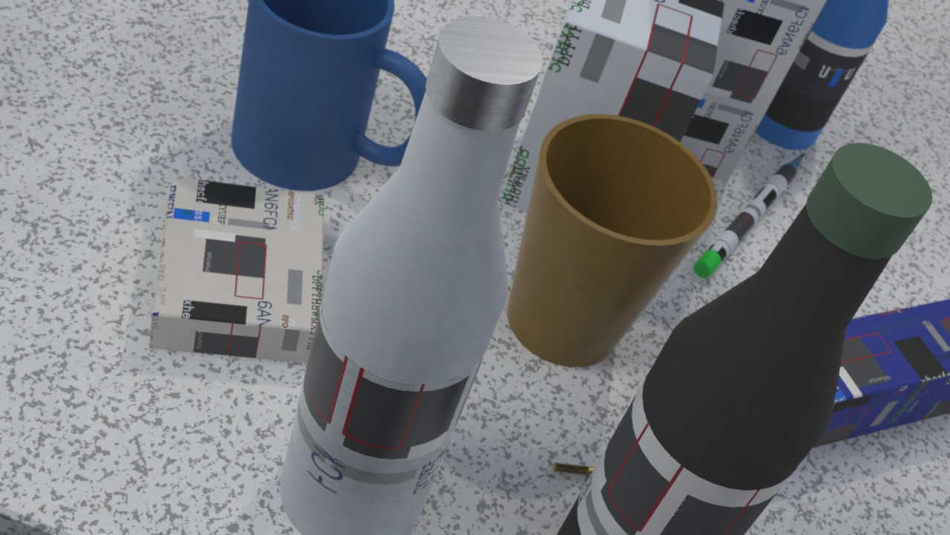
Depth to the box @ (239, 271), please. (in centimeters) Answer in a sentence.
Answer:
In camera coordinates, the box @ (239, 271) has a depth of 53 cm.
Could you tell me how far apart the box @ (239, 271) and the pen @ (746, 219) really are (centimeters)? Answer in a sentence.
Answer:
Taking depth into account, the box @ (239, 271) and the pen @ (746, 219) are 29 cm apart.
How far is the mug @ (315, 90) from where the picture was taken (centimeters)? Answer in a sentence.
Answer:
The distance from the camera to the mug @ (315, 90) is 56 cm.
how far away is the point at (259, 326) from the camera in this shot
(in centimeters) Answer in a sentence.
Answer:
Looking through the camera, the point at (259, 326) is about 52 cm away.
